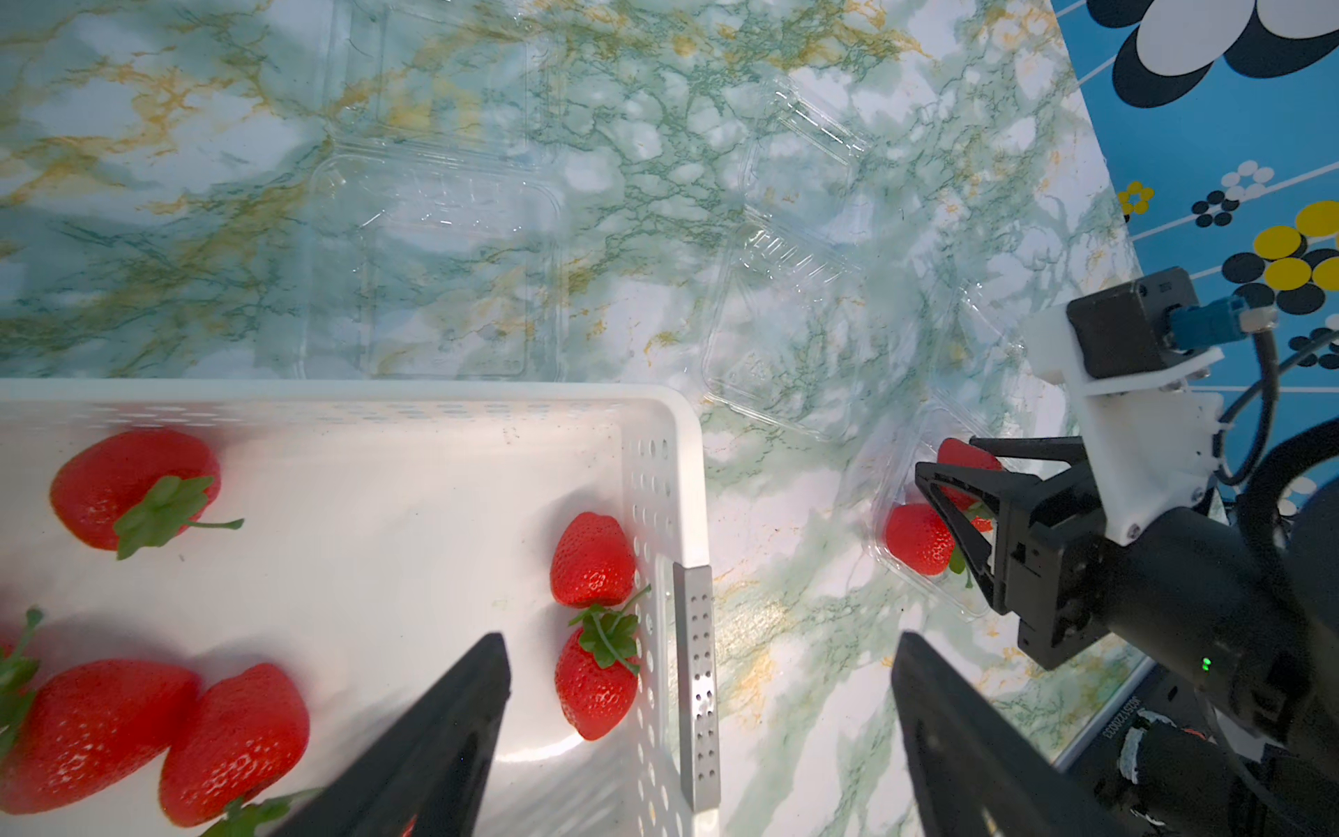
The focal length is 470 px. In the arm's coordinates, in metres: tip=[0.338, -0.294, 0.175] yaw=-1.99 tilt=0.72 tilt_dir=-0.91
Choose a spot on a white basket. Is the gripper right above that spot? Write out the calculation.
White basket: pixel (406, 492)
Where the gripper would land: (583, 556)
Offset right in the image ≈ -0.077 m
Offset up in the image ≈ 0.028 m
Image right, in the arm's axes = (cos(yaw), sin(yaw)) = (cos(-1.99), sin(-1.99)) = (-0.407, -0.913)
Image up, in the arm's axes = (-sin(yaw), cos(yaw)) = (0.913, -0.407)
Move = offset right × image right + offset up × image up = -0.077 × (-0.407, -0.913) + 0.028 × (0.913, -0.407) = (0.057, 0.059) m
New position = tip + move = (0.338, -0.294) + (0.057, 0.059) = (0.395, -0.235) m
Length of the move = √(0.057² + 0.059²) = 0.082 m
Lined up (within 0.02 m)? 0.082 ≥ 0.02, so no
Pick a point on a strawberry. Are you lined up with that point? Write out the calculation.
Strawberry: pixel (239, 742)
Where the gripper would land: (583, 556)
Offset right in the image ≈ -0.121 m
Offset up in the image ≈ -0.054 m
Image right, in the arm's axes = (cos(yaw), sin(yaw)) = (cos(-1.99), sin(-1.99)) = (-0.407, -0.913)
Image up, in the arm's axes = (-sin(yaw), cos(yaw)) = (0.913, -0.407)
Move = offset right × image right + offset up × image up = -0.121 × (-0.407, -0.913) + (-0.054) × (0.913, -0.407) = (0.000, 0.132) m
New position = tip + move = (0.338, -0.294) + (0.000, 0.132) = (0.338, -0.162) m
Length of the move = √(0.000² + 0.132²) = 0.132 m
Lined up (within 0.02 m)? 0.132 ≥ 0.02, so no
